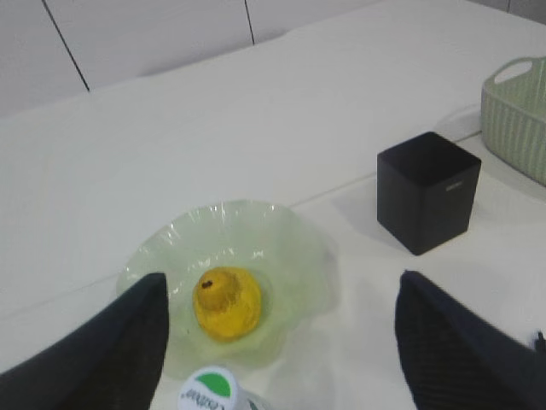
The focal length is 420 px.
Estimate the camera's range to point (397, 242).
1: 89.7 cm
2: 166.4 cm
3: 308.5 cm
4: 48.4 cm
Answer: 4
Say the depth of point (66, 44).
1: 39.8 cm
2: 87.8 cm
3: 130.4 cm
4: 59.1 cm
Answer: 2
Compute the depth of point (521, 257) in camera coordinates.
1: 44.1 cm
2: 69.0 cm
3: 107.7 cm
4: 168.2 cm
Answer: 1
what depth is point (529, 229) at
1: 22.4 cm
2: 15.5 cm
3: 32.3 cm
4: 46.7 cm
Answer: 4
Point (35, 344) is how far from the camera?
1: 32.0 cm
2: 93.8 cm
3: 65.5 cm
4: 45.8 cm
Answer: 4
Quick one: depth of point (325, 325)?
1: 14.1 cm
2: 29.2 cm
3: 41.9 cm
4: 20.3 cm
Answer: 3
